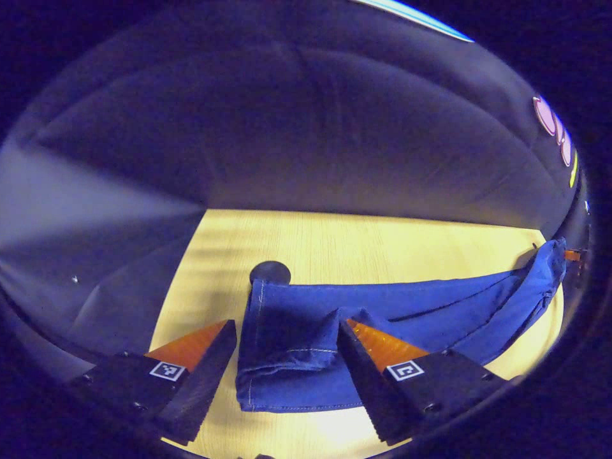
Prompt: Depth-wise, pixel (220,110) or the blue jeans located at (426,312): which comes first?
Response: pixel (220,110)

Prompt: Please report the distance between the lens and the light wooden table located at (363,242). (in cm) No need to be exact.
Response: 30 cm

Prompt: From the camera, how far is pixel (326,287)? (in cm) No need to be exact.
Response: 24 cm

